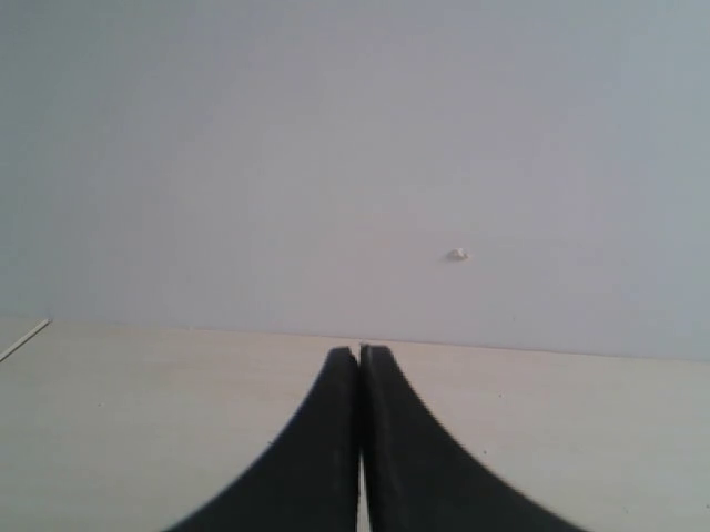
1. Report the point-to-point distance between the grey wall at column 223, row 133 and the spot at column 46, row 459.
35cm
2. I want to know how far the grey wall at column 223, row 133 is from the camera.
59cm
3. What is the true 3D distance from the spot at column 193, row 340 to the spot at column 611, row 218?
51cm
